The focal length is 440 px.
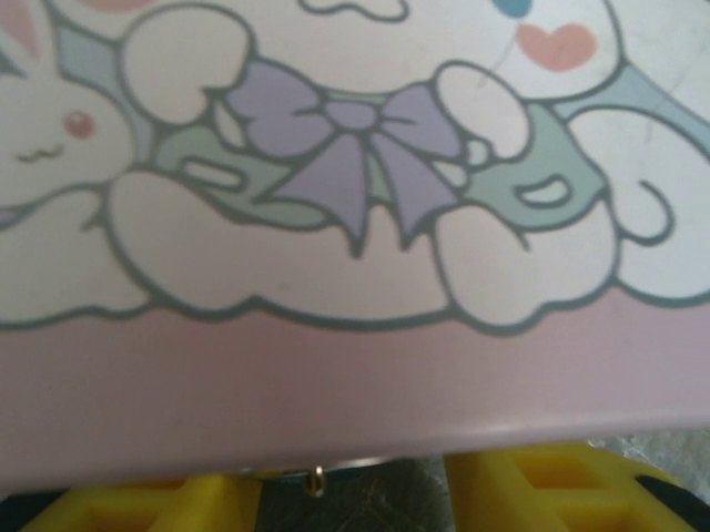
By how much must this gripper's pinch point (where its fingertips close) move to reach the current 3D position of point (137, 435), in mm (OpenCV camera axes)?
(-23, -17, -49)

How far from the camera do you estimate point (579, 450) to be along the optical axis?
0.231 ft

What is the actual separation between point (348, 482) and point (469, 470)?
36mm

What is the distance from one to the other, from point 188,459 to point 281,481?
56mm

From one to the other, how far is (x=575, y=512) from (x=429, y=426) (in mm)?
29

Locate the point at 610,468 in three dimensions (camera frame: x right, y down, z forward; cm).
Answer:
(3.9, 3.0, 6.5)

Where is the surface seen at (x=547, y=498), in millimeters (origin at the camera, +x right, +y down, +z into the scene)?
(27, 31, 58)

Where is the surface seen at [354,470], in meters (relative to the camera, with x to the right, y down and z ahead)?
(0.001, 0.047, 0.100)

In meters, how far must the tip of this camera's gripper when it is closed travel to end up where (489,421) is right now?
0.05

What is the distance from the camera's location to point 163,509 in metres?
0.06

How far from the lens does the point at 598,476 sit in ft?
0.21

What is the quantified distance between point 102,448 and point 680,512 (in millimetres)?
70

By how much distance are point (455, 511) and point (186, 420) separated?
0.06m

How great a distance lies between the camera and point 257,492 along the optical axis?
8.6cm

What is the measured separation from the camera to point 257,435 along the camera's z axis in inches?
1.81

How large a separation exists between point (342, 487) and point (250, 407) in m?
0.06

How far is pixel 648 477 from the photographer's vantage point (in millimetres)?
63

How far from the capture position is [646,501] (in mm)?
57

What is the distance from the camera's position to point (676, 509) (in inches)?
2.20

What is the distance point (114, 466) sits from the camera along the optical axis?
0.04m

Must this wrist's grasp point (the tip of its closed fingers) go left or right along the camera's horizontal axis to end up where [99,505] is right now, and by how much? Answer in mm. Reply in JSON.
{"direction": "left", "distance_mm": 35}
